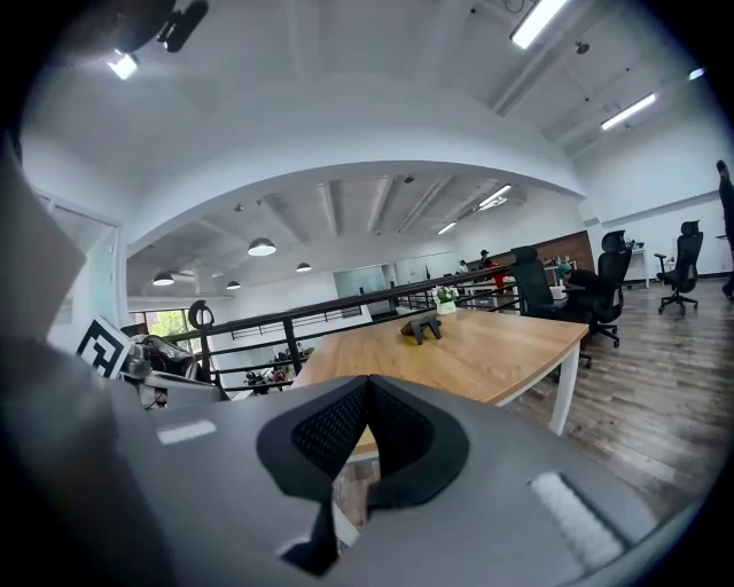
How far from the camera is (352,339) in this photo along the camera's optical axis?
95.9 cm

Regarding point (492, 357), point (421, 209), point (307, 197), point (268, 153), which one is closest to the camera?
point (492, 357)

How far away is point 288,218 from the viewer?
4.57 metres

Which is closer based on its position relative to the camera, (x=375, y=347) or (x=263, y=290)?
(x=375, y=347)

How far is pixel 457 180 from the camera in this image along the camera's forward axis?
3.69 metres

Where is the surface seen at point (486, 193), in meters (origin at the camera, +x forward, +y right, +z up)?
(3.891, 3.296, 2.793)

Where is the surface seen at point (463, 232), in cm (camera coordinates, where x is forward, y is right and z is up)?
(538.9, 329.9, 211.7)

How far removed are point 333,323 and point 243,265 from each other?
422.8cm

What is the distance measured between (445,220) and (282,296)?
21.893ft

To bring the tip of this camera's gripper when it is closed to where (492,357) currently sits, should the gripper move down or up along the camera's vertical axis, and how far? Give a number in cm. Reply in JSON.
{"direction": "down", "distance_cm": 13.3}

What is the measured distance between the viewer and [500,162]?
1.50 m

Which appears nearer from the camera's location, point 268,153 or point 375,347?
point 375,347

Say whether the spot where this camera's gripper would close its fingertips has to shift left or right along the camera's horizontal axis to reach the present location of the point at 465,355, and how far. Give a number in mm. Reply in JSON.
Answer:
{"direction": "right", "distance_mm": 307}

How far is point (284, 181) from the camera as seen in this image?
1322 mm

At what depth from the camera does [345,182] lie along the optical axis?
3.67 m

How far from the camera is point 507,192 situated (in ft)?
11.64

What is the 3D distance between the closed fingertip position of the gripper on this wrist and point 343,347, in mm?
774

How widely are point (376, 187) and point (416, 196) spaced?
53.59 inches

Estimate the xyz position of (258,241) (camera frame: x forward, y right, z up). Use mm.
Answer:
(2838, -2040, 964)

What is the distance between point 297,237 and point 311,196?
7.302 ft

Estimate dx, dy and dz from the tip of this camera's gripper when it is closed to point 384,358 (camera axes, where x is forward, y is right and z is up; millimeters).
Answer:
(511, 67, -188)

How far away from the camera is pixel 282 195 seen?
3479 millimetres

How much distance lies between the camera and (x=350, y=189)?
398.3 cm

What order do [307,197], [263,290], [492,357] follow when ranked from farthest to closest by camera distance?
1. [263,290]
2. [307,197]
3. [492,357]

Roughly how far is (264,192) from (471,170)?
2210mm

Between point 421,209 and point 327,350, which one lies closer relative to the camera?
point 327,350

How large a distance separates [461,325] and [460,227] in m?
5.96
